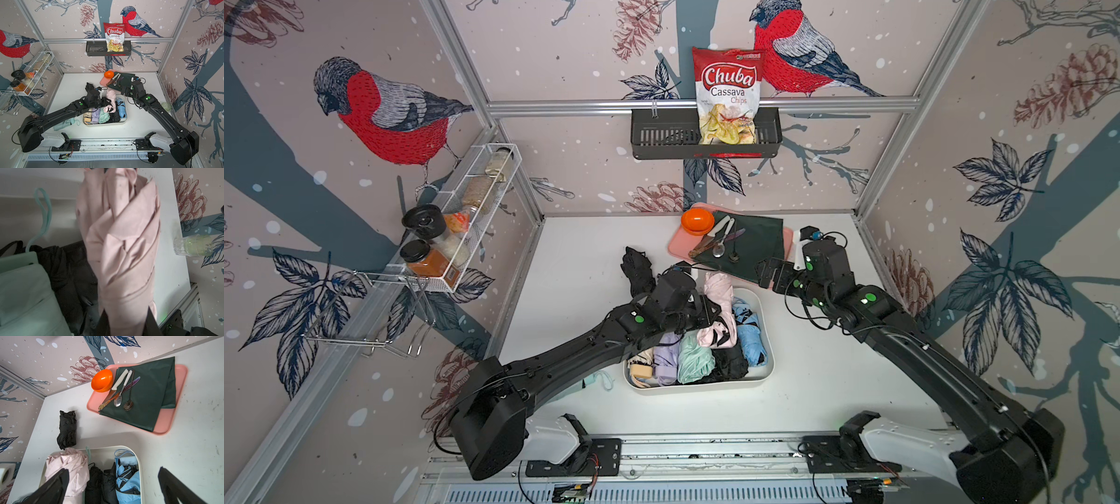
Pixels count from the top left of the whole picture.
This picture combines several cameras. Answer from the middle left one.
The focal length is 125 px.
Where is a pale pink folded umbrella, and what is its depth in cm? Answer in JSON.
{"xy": [120, 243], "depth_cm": 6.4}
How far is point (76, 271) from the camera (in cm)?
19.2
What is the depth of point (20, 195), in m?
0.195
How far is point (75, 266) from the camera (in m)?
0.192
